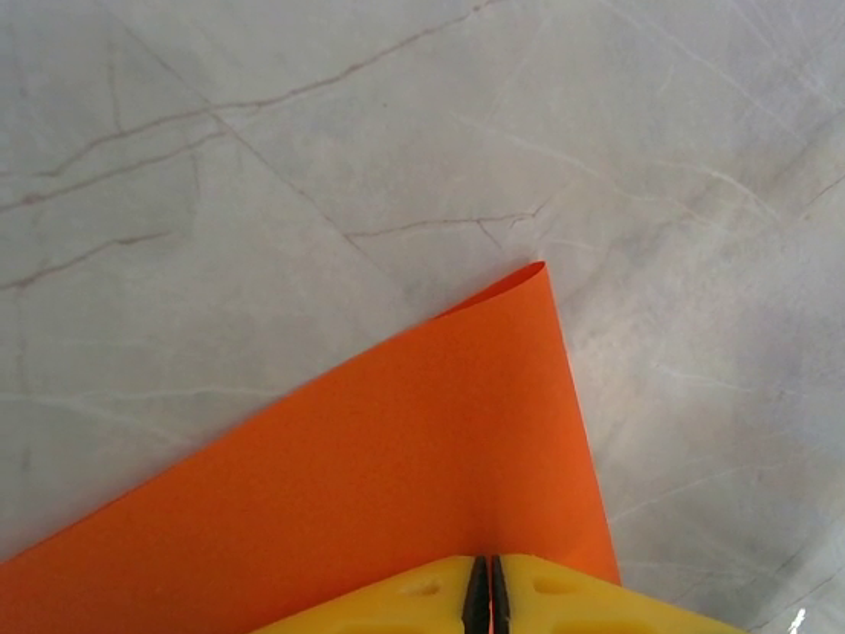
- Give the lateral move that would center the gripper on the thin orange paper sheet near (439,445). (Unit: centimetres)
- left: 0.6 cm
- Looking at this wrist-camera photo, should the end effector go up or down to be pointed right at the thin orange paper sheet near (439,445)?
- up
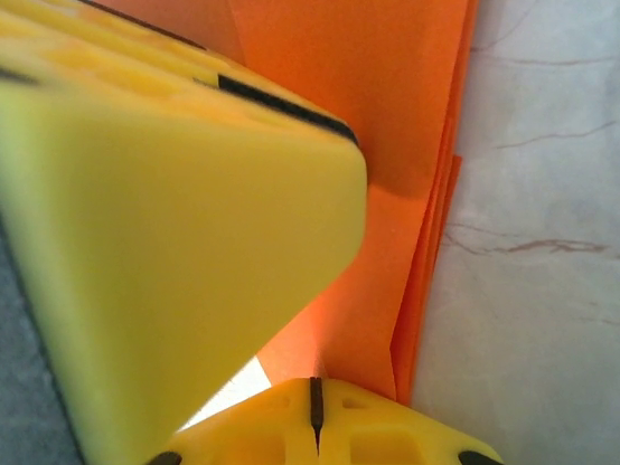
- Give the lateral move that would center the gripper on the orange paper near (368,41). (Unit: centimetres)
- right: 0.6 cm
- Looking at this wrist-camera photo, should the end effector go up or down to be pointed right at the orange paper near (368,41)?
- up
